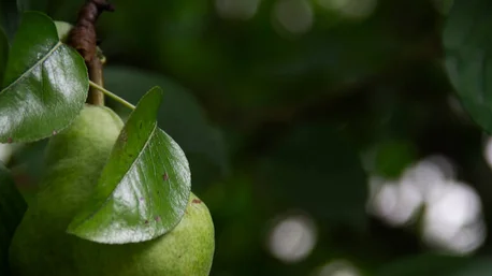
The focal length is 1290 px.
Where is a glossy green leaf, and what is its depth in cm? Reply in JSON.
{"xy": [138, 184], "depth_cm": 42.1}
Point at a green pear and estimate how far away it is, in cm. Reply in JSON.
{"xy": [104, 275], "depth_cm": 41.7}
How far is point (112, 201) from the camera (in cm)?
41.1
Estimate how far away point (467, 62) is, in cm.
53.3
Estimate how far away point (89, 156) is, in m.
0.444
